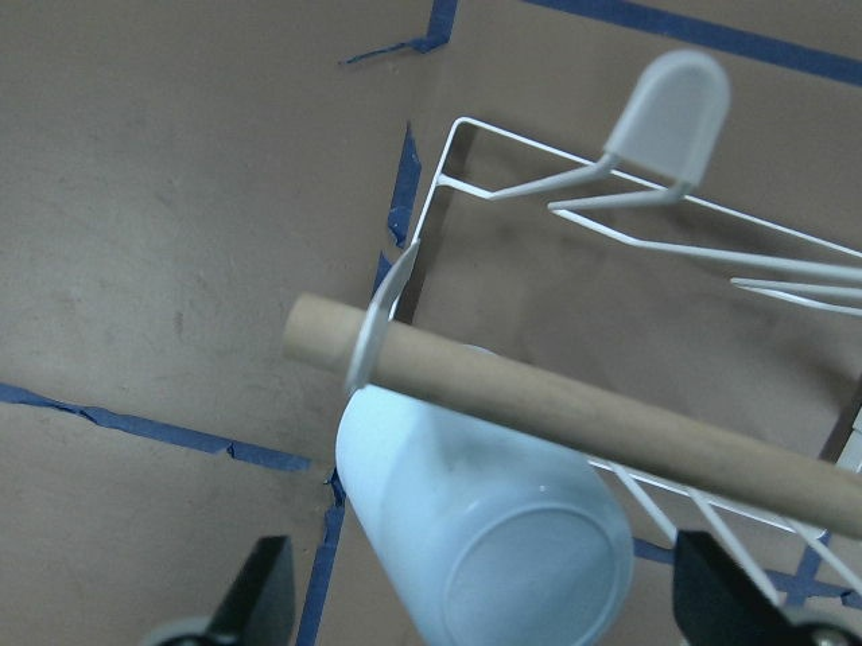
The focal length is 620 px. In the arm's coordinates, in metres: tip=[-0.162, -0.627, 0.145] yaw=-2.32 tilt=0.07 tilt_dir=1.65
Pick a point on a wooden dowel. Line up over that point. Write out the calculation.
Wooden dowel: at (606, 417)
Going straight down, the gripper lands at: (480, 553)
Gap right in the image ≈ 0.024 m
Gap up in the image ≈ 0.045 m
Image right, in the arm's axes = (cos(yaw), sin(yaw)) = (cos(-2.32), sin(-2.32)) = (-0.681, -0.732)
Image up, in the arm's axes = (-sin(yaw), cos(yaw)) = (0.732, -0.681)
Move = gap right · image right + gap up · image up = 0.024 · (-0.681, -0.732) + 0.045 · (0.732, -0.681) = (0.017, -0.048) m
New position = tip + move = (-0.162, -0.627) + (0.017, -0.048) = (-0.145, -0.675) m
Distance to move = √(0.017² + (-0.048)²) = 0.051 m
Lined up already (within 0.02 m)? 0.051 ≥ 0.02, so no
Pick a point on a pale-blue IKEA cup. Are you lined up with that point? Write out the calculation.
Pale-blue IKEA cup: at (458, 518)
Going straight down, the gripper lands at: (480, 553)
Gap right in the image ≈ -0.005 m
Gap up in the image ≈ 0.016 m
Image right, in the arm's axes = (cos(yaw), sin(yaw)) = (cos(-2.32), sin(-2.32)) = (-0.681, -0.732)
Image up, in the arm's axes = (-sin(yaw), cos(yaw)) = (0.732, -0.681)
Move = gap right · image right + gap up · image up = -0.005 · (-0.681, -0.732) + 0.016 · (0.732, -0.681) = (0.015, -0.007) m
New position = tip + move = (-0.162, -0.627) + (0.015, -0.007) = (-0.147, -0.634) m
Distance to move = √(0.015² + (-0.007)²) = 0.017 m
Lined up (within 0.02 m)? 0.017 < 0.02, so yes
